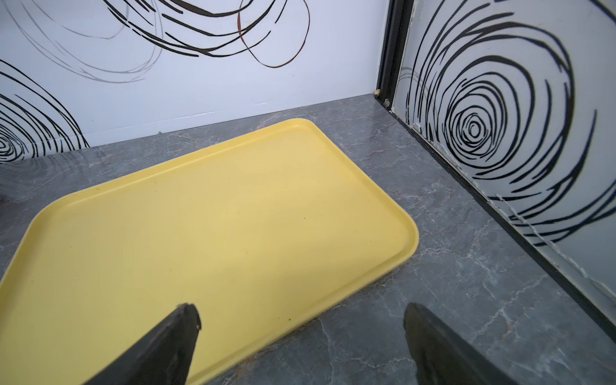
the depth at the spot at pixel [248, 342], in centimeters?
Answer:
16.2 cm
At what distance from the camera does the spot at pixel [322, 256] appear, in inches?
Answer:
8.0 in
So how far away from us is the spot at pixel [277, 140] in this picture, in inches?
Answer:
13.4 in
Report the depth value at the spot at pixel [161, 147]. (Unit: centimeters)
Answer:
37.0 cm
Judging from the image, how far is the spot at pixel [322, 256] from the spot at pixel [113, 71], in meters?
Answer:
0.457 m
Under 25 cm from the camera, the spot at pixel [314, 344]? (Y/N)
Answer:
Y
